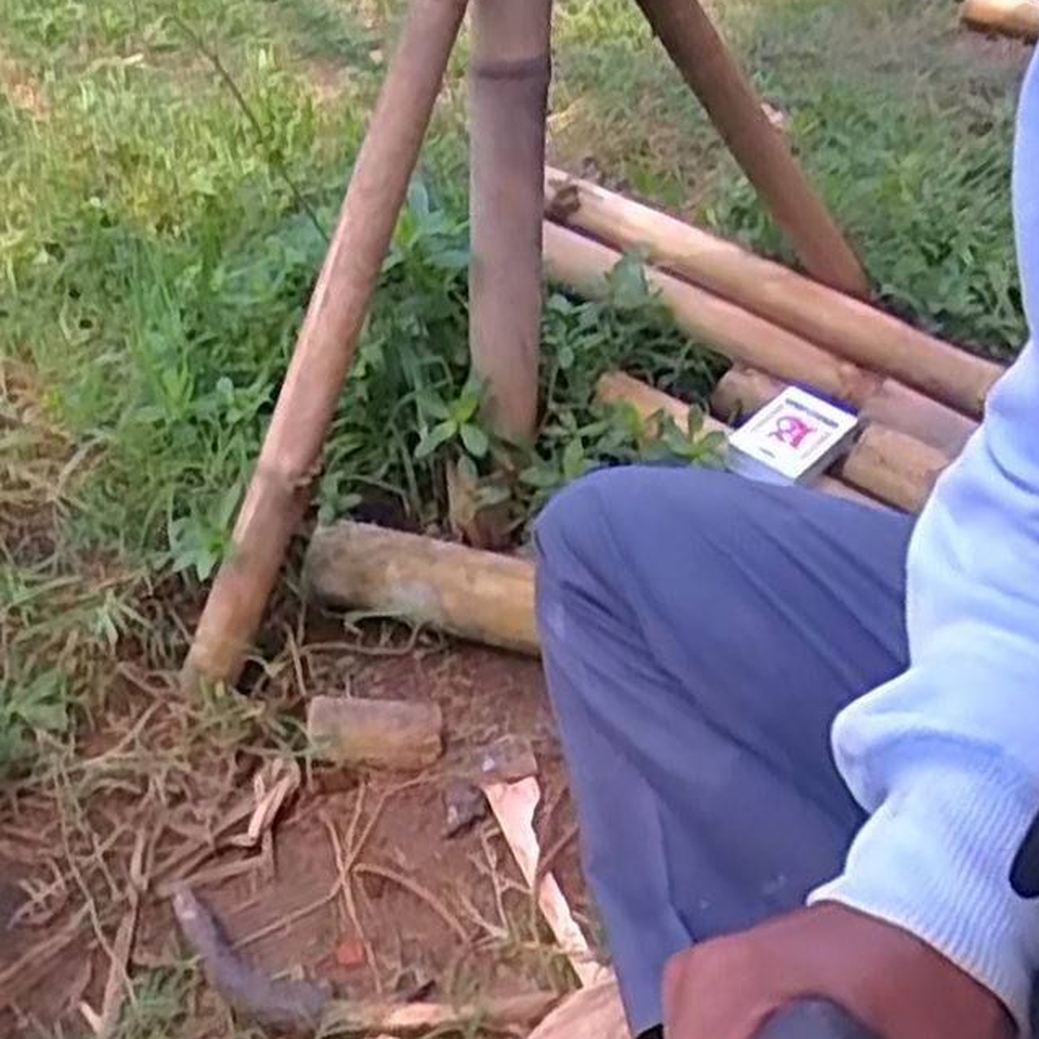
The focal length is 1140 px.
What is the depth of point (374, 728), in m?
0.75
